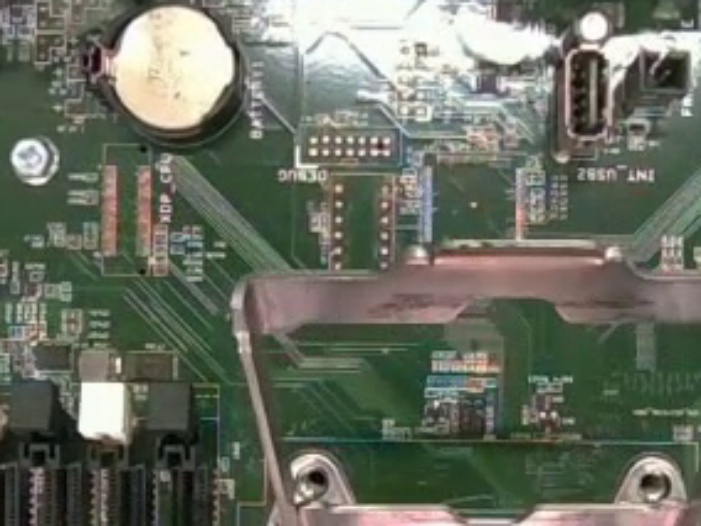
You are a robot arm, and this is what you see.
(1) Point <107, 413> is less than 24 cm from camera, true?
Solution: Yep
